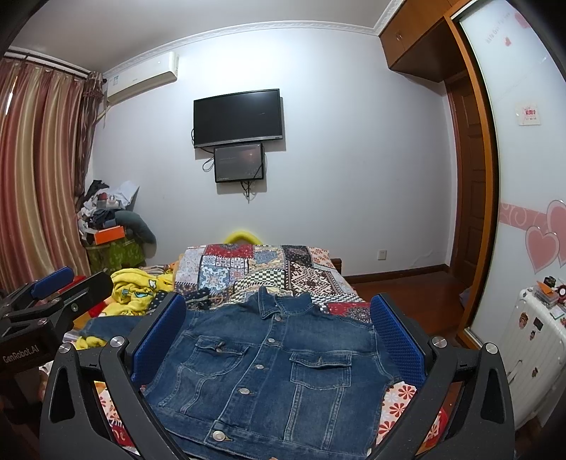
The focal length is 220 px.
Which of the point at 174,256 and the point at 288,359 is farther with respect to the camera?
the point at 174,256

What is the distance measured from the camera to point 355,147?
1.61m

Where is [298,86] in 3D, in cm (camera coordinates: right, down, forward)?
(18.0, -122.0, 149.6)

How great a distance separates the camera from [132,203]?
175.3cm

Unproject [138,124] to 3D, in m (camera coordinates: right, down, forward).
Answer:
(-1.303, -1.046, 1.576)

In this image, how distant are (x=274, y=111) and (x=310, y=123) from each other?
1.008 ft

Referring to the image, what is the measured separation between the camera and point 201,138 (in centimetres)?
155.4

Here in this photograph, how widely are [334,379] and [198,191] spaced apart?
5.608ft

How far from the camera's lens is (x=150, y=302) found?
2.191 ft

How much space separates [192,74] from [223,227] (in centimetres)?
144.3

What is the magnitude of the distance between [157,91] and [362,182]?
6.695ft

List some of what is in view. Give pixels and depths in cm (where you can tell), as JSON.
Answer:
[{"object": "dark blue denim jacket", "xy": [272, 368], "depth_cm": 37.3}, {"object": "white suitcase", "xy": [531, 340]}]

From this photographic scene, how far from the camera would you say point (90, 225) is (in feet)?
4.73

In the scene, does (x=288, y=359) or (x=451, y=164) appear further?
(x=451, y=164)

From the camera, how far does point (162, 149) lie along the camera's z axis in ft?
5.38

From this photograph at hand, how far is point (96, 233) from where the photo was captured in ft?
4.14

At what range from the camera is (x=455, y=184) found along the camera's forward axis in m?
1.58

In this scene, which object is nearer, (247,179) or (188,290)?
(188,290)
